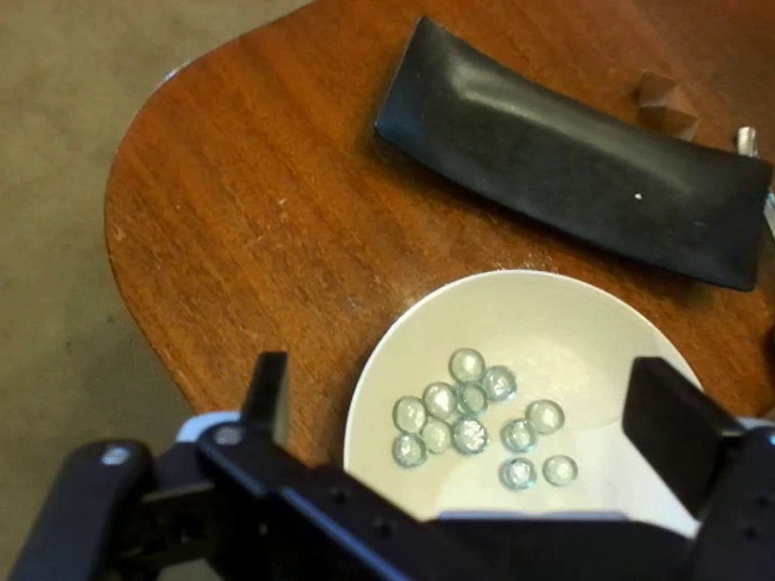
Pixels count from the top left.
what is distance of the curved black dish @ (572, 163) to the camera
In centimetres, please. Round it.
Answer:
around 41 cm
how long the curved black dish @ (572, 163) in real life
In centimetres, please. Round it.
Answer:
around 26 cm
